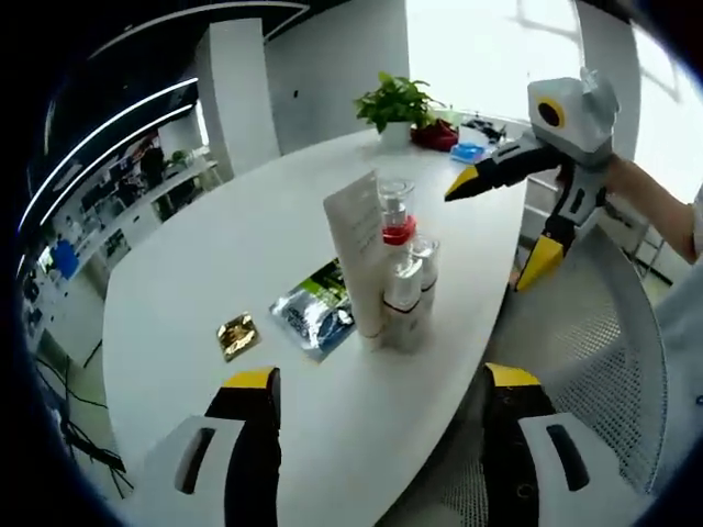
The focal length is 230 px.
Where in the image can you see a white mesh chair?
[600,329]

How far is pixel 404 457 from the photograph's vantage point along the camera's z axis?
0.536ft

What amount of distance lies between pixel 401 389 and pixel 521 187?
685 millimetres

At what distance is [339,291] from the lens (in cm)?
32.2

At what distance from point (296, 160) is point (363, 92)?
1.833 meters

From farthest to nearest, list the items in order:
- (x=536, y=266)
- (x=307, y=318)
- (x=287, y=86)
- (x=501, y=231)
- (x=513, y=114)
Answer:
1. (x=287, y=86)
2. (x=513, y=114)
3. (x=501, y=231)
4. (x=307, y=318)
5. (x=536, y=266)

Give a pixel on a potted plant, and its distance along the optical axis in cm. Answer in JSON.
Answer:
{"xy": [399, 104], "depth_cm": 76.1}

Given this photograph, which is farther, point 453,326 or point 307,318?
point 307,318

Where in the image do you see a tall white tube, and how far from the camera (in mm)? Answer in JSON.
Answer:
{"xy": [356, 249], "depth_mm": 159}

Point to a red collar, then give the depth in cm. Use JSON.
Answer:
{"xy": [400, 233], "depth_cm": 20.0}

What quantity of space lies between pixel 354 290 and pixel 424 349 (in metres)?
0.123

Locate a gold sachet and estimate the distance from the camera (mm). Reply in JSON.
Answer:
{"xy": [235, 335], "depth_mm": 276}

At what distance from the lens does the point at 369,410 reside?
20.3 cm

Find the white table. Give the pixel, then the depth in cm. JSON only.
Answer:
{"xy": [198, 253], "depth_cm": 44.7}

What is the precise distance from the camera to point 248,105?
181.2 centimetres

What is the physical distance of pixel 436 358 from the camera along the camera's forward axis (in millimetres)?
240

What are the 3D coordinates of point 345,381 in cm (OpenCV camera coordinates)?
(-3.0, 11.9, 22.8)

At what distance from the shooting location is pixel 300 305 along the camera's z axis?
0.310 meters

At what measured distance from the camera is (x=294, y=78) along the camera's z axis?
6.981 feet

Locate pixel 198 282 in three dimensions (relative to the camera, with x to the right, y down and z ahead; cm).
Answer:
(-34.9, 2.4, 36.6)

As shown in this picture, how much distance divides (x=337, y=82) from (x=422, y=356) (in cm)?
293.3

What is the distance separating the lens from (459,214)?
46.3 cm

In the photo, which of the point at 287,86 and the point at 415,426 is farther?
the point at 287,86
